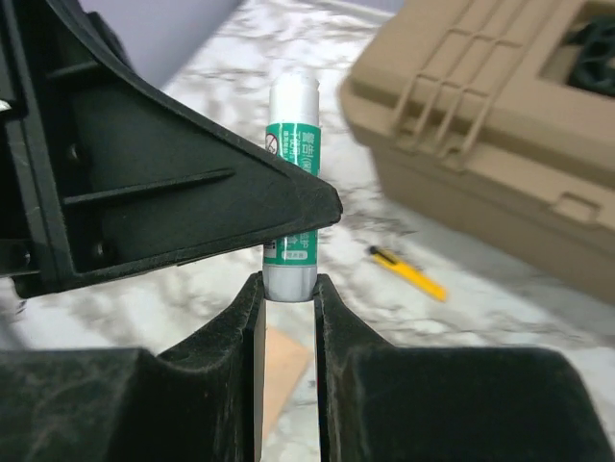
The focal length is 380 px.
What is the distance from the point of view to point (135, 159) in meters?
0.118

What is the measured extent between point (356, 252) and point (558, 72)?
0.266 meters

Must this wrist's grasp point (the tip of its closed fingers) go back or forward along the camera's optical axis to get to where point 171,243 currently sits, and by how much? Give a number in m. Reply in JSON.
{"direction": "back", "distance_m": 0.031}

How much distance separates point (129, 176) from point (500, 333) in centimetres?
38.3

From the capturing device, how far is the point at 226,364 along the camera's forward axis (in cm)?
7.4

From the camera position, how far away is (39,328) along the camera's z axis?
541 mm

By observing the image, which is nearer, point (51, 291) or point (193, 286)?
point (51, 291)

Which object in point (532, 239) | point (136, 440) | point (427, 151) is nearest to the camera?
point (136, 440)

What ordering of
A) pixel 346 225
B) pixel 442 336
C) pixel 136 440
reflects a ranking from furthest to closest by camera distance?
pixel 346 225
pixel 442 336
pixel 136 440

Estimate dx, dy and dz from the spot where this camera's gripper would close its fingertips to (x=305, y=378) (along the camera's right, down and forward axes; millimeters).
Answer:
(0, 140, 266)

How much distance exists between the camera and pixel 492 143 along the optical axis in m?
0.256

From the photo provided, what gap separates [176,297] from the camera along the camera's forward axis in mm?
500

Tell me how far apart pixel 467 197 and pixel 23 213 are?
12.80 inches

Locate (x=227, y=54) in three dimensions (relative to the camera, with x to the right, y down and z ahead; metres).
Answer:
(-0.150, -0.323, 0.675)

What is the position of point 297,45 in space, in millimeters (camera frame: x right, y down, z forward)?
(-22, -319, 636)

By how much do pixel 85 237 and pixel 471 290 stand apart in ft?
1.267

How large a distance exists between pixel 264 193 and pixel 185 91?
62.7 centimetres

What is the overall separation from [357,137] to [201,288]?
29.8 centimetres

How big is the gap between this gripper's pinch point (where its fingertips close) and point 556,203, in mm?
193

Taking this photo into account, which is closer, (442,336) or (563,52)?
(563,52)

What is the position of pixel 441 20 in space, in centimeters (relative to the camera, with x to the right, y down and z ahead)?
(9.9, -16.1, 28.2)

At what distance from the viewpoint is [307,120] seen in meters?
0.127

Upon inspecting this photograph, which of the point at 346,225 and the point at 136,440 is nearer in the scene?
the point at 136,440

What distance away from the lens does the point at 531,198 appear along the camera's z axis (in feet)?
0.813

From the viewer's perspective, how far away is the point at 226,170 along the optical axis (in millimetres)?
119

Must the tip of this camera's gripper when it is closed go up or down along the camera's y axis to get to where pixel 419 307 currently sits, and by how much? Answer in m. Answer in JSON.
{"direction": "down", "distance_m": 0.061}

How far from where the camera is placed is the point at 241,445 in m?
0.089
